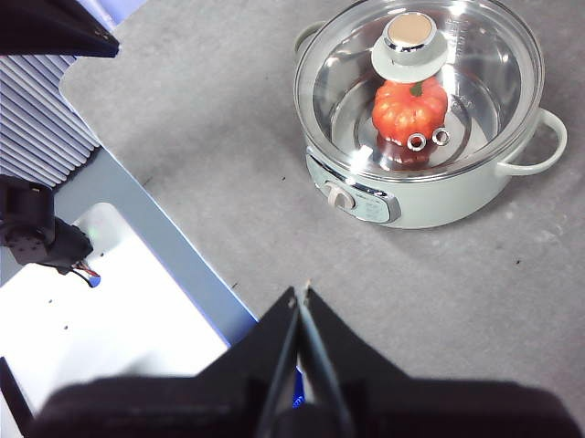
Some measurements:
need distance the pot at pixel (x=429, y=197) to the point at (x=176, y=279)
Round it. ~33 cm
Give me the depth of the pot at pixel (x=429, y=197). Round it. ~40 cm
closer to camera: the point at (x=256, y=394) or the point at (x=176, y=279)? The point at (x=256, y=394)
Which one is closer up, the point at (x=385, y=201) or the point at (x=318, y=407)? The point at (x=318, y=407)
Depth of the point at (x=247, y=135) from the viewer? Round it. ~61 cm
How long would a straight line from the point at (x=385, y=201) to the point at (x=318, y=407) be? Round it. ~34 cm
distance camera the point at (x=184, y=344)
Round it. ~50 cm
